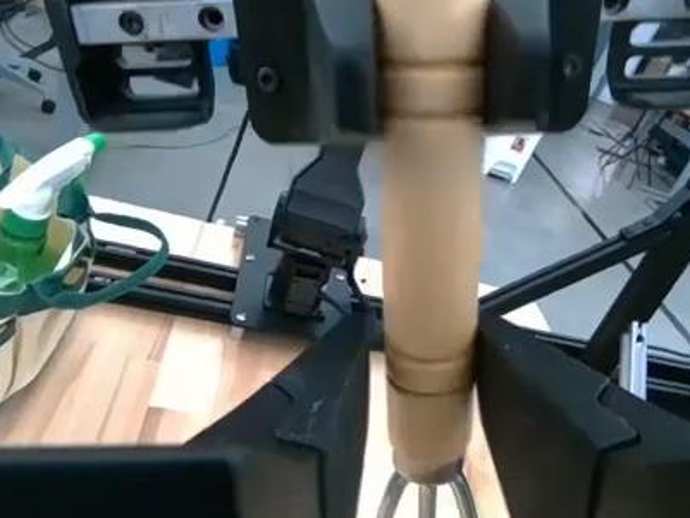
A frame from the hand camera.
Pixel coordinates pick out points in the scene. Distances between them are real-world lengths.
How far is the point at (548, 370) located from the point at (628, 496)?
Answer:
about 2.5 centimetres
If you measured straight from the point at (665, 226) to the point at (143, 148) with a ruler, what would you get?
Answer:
about 255.1 centimetres
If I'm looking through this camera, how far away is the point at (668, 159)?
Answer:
about 490.9 centimetres
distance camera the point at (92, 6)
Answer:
about 13.6 centimetres
